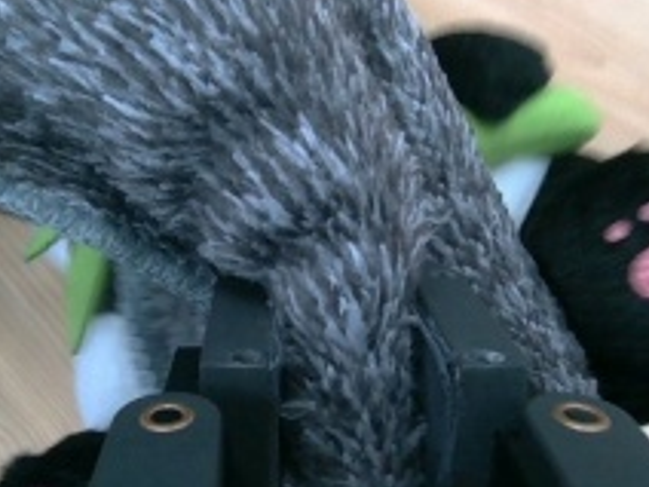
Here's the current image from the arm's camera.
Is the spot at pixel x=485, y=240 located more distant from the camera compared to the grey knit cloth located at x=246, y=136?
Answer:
Yep.
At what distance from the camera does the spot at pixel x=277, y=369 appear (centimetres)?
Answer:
7.7 centimetres.
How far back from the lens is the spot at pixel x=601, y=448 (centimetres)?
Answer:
6.7 centimetres.
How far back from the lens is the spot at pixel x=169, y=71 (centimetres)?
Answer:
8.2 centimetres.
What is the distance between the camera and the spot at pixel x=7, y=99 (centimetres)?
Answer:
8.3 centimetres.
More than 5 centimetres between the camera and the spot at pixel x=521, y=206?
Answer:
Yep.
